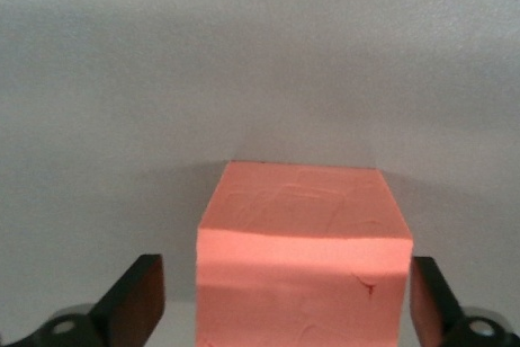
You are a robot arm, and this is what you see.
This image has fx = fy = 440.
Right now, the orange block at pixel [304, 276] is 5 centimeters from the gripper tips.
